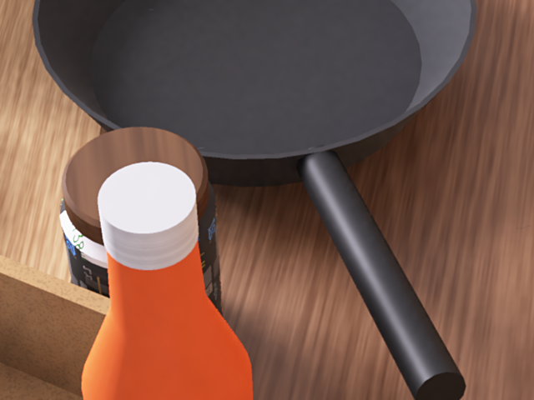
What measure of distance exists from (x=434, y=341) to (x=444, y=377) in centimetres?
2.0

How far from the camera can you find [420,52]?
84.4 cm

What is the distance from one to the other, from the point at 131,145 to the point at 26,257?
12.9cm

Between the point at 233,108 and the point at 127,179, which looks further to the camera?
the point at 233,108

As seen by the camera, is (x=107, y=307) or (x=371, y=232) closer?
(x=107, y=307)

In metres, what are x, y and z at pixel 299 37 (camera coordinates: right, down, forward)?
(0.018, -0.093, 0.855)

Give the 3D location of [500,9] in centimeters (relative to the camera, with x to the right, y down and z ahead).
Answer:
(13.6, -11.1, 87.5)

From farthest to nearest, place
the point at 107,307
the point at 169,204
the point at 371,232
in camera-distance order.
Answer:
the point at 371,232 > the point at 107,307 > the point at 169,204

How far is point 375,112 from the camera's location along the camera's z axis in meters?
0.81

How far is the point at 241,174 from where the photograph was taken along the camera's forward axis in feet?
2.49

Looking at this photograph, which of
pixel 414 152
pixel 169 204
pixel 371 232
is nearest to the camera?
pixel 169 204

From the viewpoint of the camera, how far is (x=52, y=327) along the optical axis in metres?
0.66

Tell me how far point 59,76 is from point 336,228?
18.3cm

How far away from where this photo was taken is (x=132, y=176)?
0.47 metres

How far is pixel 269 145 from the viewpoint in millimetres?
796

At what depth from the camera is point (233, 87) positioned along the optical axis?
0.83 m

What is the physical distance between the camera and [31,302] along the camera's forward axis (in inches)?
25.60

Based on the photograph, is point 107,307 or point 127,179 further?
point 107,307

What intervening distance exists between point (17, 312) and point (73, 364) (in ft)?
0.11

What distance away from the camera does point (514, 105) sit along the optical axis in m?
0.82

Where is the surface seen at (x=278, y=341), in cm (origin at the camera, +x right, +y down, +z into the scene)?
(0.5, 6.7, 71.2)

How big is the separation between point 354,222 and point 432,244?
0.257ft

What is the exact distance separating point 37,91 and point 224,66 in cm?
10.5
